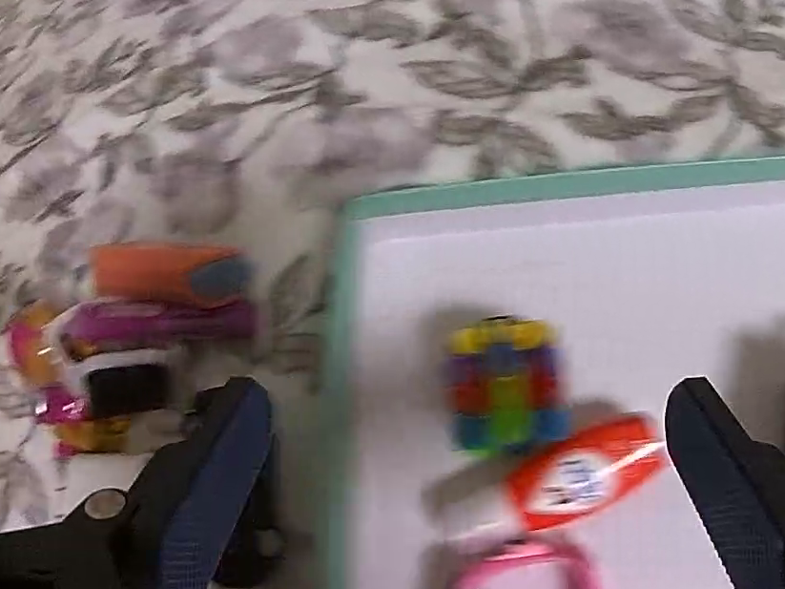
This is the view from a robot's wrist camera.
- At a 1.9 cm opening, is the coloured block toy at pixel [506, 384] too wide for the gripper fingers?
- Yes
- To drag the coloured block toy across to the orange glue bottle, does it go up or down in the image?
- Down
- which way would the orange glue bottle have to go, left or right, to be in the middle of the frame horizontally?
- Left
